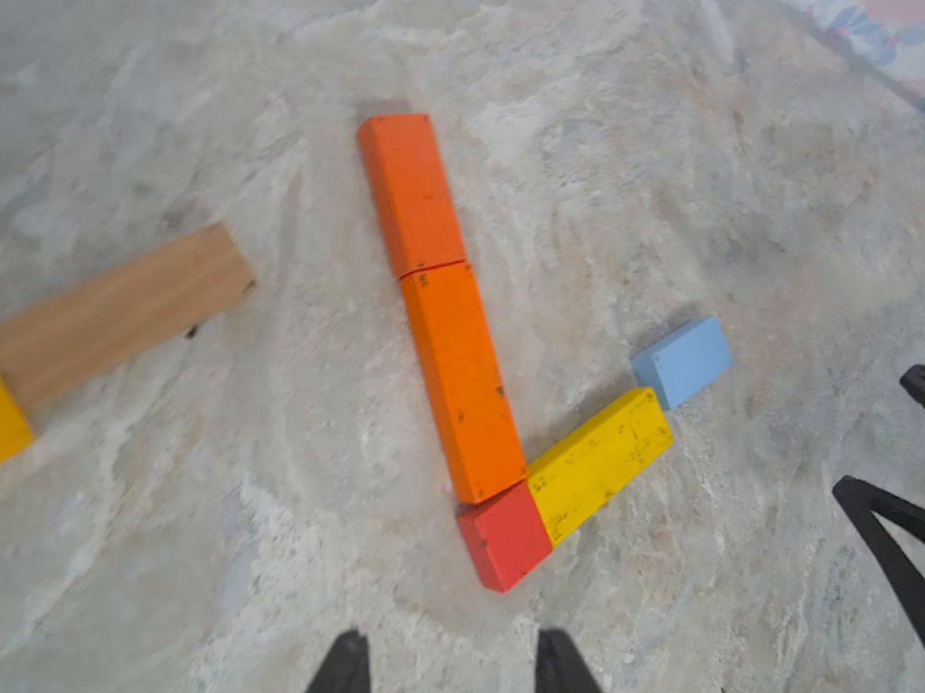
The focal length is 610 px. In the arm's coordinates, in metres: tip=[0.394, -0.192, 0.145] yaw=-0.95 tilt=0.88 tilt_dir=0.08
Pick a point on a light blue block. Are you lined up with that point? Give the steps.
Light blue block: pixel (688, 357)
Spot straight below the gripper: (252, 559)
Offset right in the picture ≈ 0.212 m
Offset up in the picture ≈ 0.080 m
Picture right, in the arm's axes = (cos(yaw), sin(yaw)) = (cos(-0.95), sin(-0.95)) = (0.582, -0.813)
Picture up, in the arm's axes = (-sin(yaw), cos(yaw)) = (0.813, 0.582)
Move = offset right × picture right + offset up × picture up = 0.212 × (0.582, -0.813) + 0.080 × (0.813, 0.582) = (0.188, -0.126) m
New position = tip + move = (0.394, -0.192) + (0.188, -0.126) = (0.582, -0.318) m
Length of the move = √(0.188² + (-0.126)²) = 0.226 m
Lined up (within 0.02 m)? 0.226 ≥ 0.02, so no
